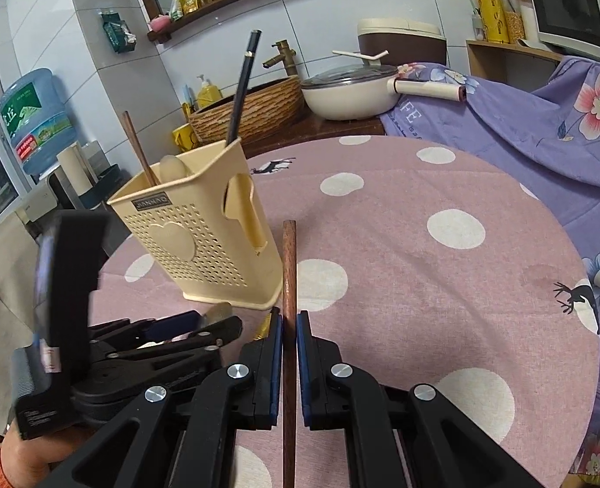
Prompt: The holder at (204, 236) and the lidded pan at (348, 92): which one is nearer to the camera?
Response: holder

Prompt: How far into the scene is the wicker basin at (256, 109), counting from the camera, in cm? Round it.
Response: 66

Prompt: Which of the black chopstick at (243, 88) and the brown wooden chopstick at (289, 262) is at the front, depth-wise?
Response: brown wooden chopstick

